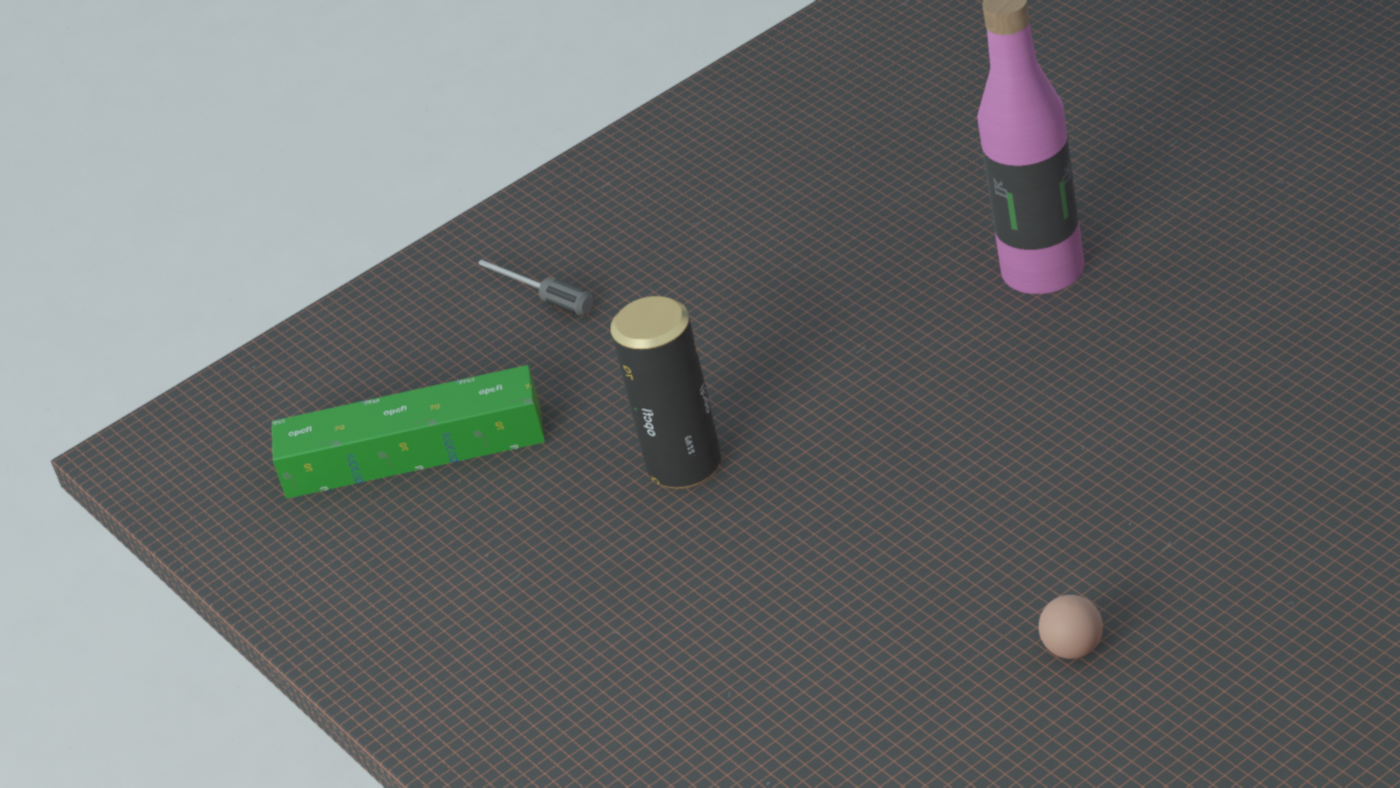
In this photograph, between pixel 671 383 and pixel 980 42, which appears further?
pixel 980 42

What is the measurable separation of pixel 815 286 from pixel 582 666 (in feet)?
1.308

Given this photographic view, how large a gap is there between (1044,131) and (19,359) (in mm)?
1698

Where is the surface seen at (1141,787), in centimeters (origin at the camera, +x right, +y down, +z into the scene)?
(26.5, 23.6, 195.3)

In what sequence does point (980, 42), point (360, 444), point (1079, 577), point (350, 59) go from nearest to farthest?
1. point (1079, 577)
2. point (360, 444)
3. point (980, 42)
4. point (350, 59)

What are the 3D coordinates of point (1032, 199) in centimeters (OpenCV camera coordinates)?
(23.2, -13.6, 227.2)

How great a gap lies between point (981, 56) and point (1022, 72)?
1.132 ft

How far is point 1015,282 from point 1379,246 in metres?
0.257

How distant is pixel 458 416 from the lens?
227.8cm

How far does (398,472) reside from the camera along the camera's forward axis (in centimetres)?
230.0

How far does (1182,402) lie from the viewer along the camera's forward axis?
221.0 centimetres

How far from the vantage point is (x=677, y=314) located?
2164 mm

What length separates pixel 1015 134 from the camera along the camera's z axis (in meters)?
2.238

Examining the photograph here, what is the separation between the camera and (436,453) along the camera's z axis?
7.523 feet

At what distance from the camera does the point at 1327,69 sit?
246.8 centimetres

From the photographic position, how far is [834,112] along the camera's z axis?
8.338 feet
